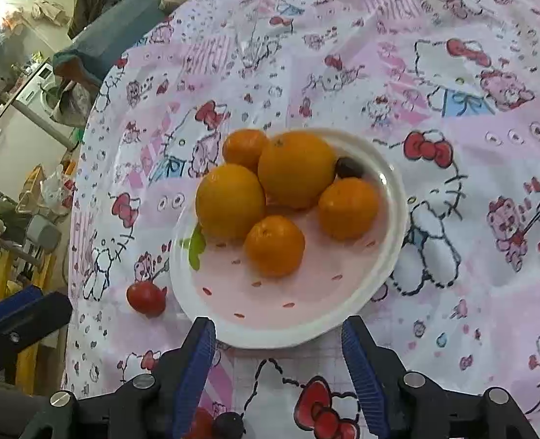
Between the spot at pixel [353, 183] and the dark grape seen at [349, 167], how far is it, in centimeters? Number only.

2.1

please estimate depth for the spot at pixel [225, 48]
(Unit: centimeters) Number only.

45.1

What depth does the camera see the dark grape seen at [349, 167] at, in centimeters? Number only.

21.9

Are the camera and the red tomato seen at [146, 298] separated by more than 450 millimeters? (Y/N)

N

